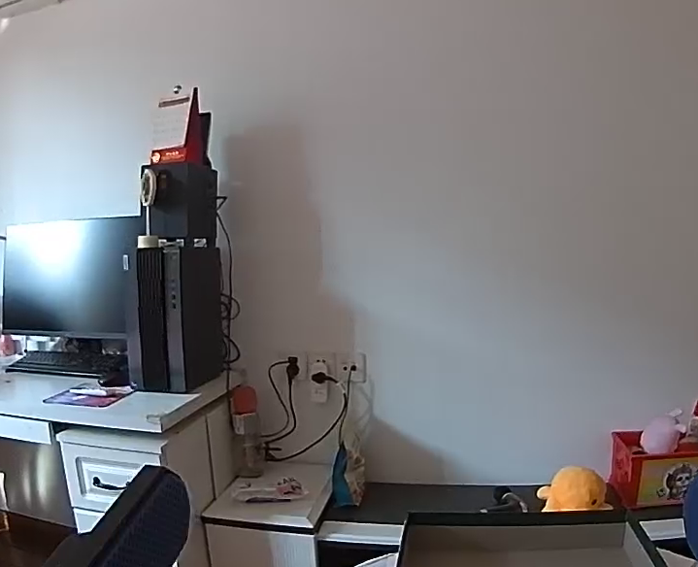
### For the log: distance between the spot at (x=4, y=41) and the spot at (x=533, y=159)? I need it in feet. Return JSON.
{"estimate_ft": 6.7}

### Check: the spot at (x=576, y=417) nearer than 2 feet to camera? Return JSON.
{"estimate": false}

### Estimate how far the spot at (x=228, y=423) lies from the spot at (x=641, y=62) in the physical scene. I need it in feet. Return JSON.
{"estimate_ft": 5.3}

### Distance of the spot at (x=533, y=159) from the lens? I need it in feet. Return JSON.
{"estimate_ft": 5.3}

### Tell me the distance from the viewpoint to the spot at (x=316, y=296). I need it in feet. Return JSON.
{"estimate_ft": 5.7}

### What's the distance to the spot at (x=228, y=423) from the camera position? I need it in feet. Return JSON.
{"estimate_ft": 5.3}

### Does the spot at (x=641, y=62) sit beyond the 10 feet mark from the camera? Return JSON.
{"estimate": false}

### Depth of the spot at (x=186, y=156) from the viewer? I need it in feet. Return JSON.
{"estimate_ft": 5.0}

